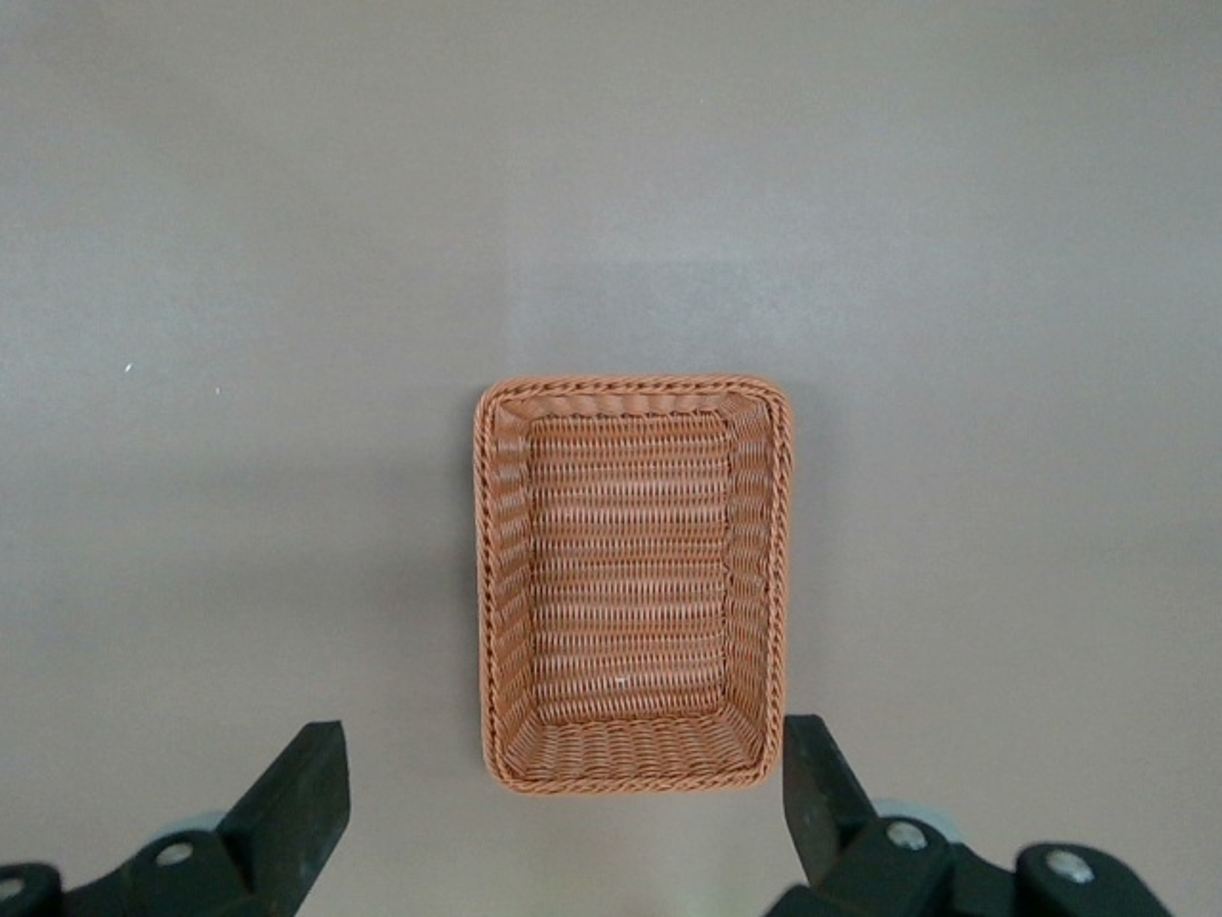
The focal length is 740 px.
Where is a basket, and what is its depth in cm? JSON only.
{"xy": [634, 491], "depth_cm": 62.7}
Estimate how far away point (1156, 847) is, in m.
0.685
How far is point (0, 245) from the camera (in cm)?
58.7
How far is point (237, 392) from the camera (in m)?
0.608
